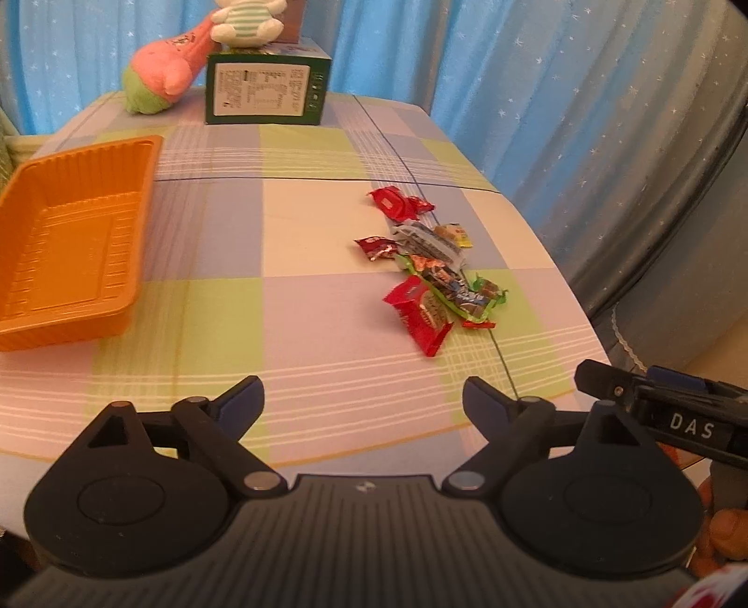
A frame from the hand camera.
Looking at the red packet located at (421, 313), how wide is it in cm? No need to be exact.
=> 4
Guess how far the orange tray is from the lens. (in cm) No need to be exact.
=> 31
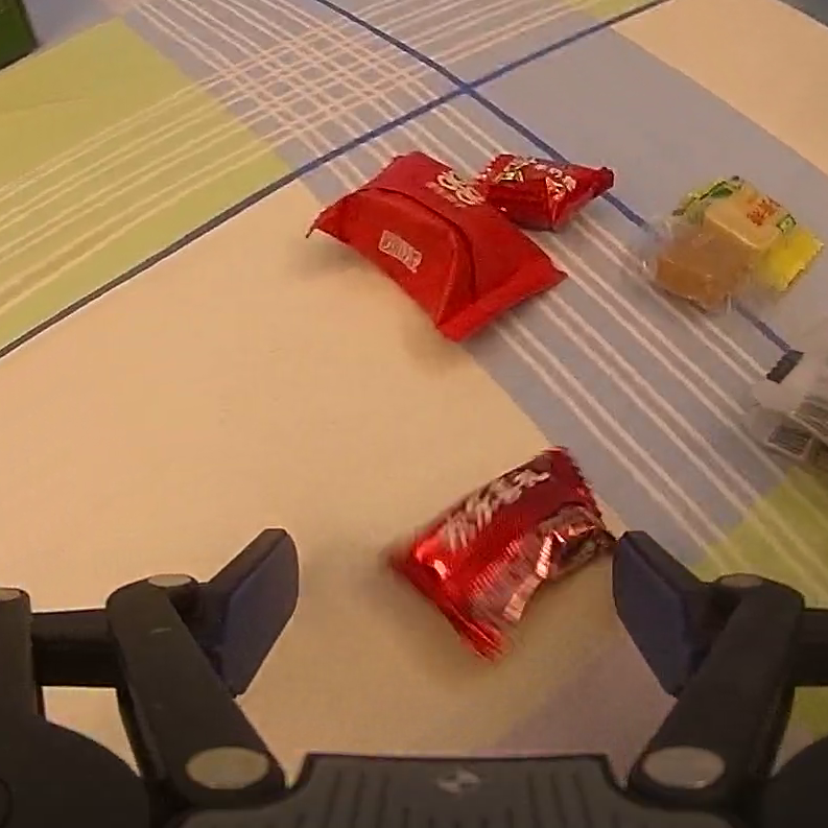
Looking at the shiny red snack packet located at (416, 220), how wide is it in cm? No need to be exact.
=> 3
Guess how far the shiny red snack packet located at (416, 220) is from the lens. (in cm) No need to be exact.
=> 21
